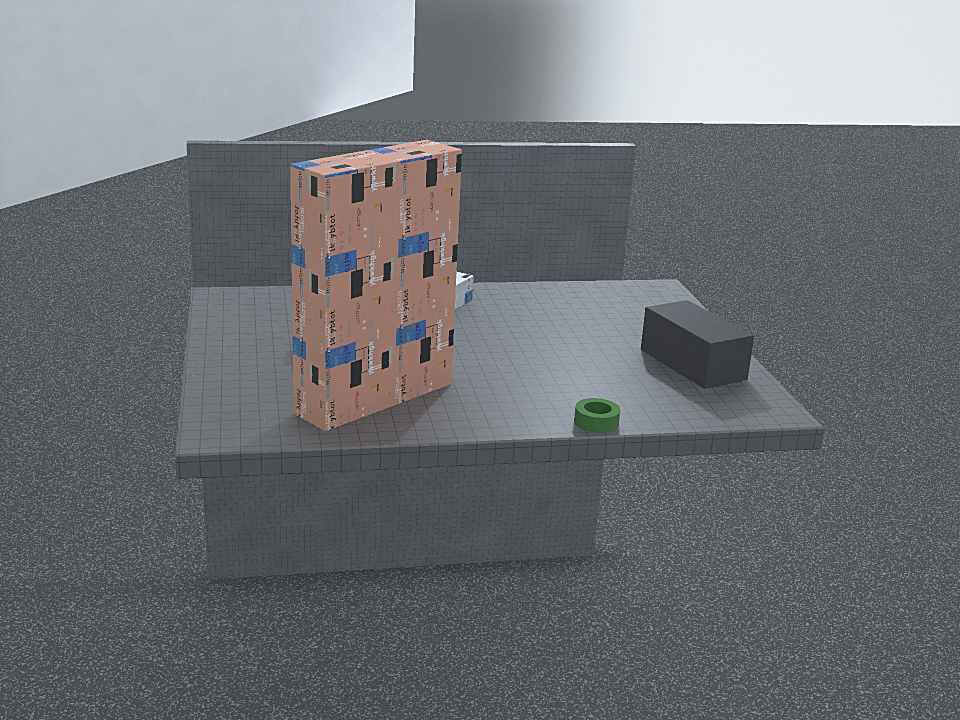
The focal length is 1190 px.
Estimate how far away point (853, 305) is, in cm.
380.8
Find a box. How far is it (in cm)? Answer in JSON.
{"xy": [373, 278], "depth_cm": 129.0}
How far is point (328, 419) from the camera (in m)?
1.308
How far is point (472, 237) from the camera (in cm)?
206.3
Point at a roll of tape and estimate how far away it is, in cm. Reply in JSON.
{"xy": [597, 415], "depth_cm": 133.9}
